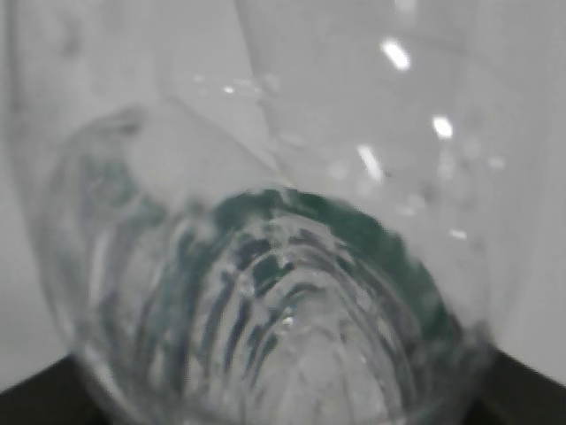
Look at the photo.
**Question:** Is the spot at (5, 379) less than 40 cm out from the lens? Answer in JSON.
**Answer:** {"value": true}

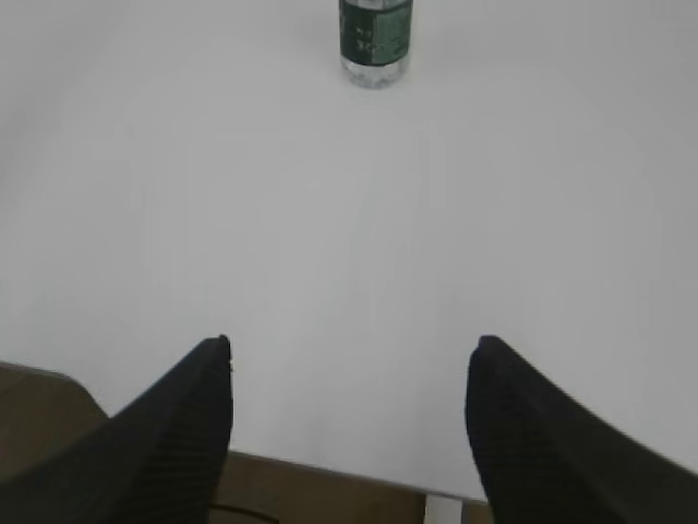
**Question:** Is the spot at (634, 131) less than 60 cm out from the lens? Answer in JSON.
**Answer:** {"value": true}

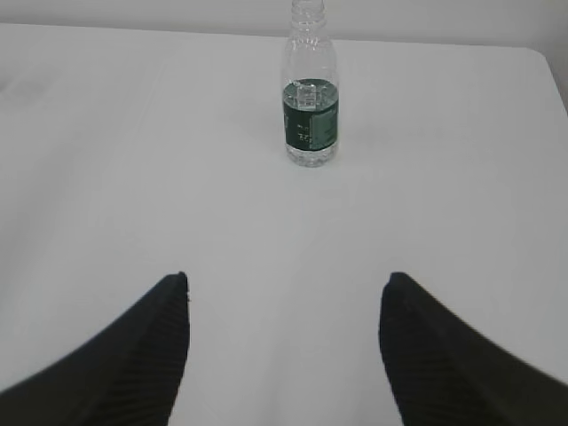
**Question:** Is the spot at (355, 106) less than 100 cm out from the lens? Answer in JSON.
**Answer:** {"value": true}

